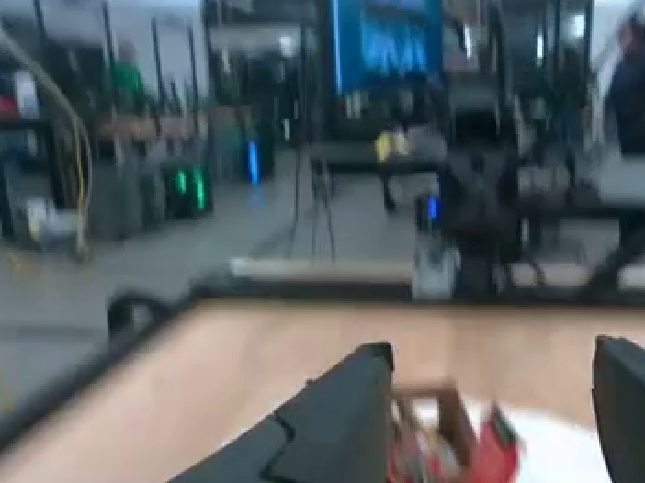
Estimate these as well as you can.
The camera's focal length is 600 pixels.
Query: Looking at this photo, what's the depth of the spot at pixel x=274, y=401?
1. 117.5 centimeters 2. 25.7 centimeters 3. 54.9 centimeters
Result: 3. 54.9 centimeters
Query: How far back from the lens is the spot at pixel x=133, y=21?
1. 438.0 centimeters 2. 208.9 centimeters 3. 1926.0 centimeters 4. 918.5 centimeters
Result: 1. 438.0 centimeters
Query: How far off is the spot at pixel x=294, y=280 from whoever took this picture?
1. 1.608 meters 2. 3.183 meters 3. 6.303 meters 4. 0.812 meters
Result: 4. 0.812 meters
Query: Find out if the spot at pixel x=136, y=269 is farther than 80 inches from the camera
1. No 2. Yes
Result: 2. Yes
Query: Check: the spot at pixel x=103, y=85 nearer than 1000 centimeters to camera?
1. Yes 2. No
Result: 1. Yes
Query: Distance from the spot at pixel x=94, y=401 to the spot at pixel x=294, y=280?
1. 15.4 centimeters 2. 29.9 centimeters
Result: 2. 29.9 centimeters
